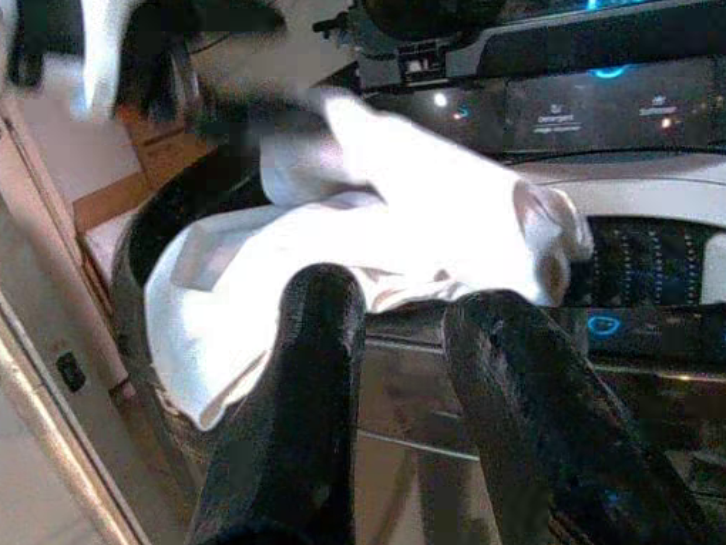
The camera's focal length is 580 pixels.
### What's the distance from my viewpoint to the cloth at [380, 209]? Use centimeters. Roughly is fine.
29

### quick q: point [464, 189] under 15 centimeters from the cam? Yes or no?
No.

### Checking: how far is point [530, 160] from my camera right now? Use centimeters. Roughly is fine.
56

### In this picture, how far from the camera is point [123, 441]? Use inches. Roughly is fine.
18

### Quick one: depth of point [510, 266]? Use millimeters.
265

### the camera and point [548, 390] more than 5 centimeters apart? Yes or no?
Yes.

